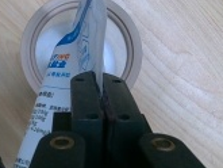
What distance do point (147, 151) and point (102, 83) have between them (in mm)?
48

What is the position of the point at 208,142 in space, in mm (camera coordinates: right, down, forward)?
(94, 58, 303)

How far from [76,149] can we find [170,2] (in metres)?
0.26

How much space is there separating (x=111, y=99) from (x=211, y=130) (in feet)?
0.77

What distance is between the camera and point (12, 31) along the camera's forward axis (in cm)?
26.9

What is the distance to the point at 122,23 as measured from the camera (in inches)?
7.69

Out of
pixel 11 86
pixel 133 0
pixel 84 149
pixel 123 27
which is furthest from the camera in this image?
pixel 133 0

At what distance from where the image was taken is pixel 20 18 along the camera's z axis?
0.27 metres

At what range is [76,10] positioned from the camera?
0.19 m

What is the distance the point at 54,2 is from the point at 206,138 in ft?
0.67

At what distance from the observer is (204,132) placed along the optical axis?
0.993ft

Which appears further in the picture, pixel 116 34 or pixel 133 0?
pixel 133 0

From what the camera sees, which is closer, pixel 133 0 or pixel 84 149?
pixel 84 149

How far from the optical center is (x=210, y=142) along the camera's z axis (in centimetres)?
30.3

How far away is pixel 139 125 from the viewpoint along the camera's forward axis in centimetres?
8.3

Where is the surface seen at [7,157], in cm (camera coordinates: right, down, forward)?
(-9.7, 6.9, 26.4)

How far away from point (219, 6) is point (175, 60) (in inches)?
2.84

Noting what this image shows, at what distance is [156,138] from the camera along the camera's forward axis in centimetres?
8.0

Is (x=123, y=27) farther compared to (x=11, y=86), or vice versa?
(x=11, y=86)

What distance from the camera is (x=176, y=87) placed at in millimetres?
299

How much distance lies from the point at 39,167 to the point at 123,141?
0.03m

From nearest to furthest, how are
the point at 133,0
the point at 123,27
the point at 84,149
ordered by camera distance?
1. the point at 84,149
2. the point at 123,27
3. the point at 133,0

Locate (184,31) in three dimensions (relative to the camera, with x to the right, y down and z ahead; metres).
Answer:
(0.070, -0.051, 0.303)
